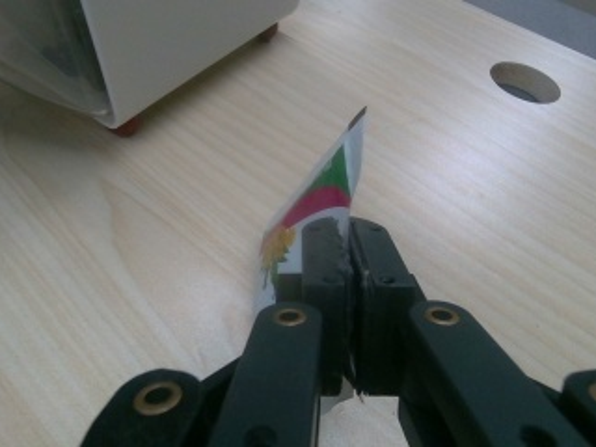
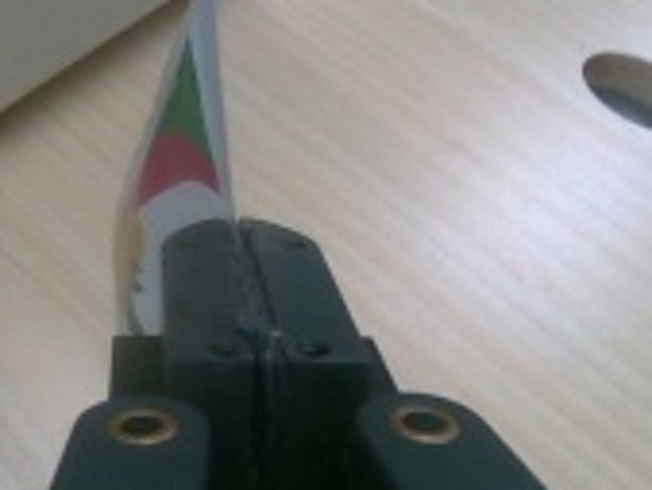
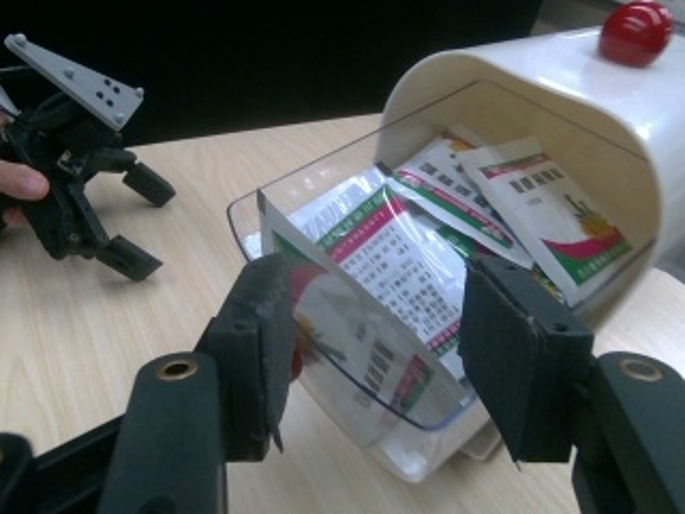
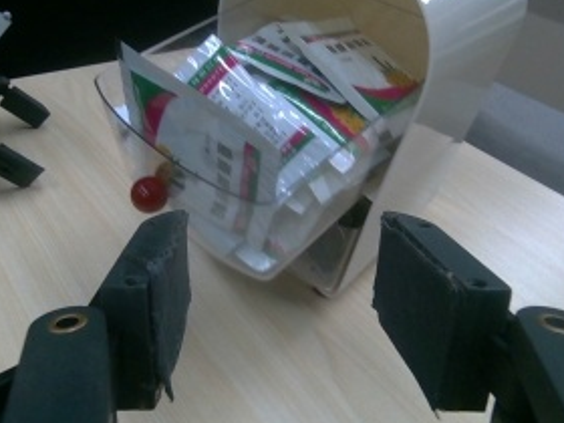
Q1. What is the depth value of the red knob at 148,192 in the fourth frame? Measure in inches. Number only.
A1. 8

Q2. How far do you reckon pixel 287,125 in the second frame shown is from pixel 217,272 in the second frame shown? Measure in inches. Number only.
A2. 7

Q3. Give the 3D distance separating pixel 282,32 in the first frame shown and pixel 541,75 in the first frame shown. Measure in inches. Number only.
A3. 7

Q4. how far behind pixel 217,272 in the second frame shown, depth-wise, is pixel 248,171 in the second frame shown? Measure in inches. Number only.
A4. 7

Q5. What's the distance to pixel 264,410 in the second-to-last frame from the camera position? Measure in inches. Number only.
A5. 3

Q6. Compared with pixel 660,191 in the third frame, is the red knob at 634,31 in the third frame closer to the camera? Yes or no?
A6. No.

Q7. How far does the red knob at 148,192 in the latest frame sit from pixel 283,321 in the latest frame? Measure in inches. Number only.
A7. 6

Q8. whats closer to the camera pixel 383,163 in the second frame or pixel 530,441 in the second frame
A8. pixel 530,441 in the second frame

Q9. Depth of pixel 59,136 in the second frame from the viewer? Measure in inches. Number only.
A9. 10

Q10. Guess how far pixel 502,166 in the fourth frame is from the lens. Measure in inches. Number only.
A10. 20

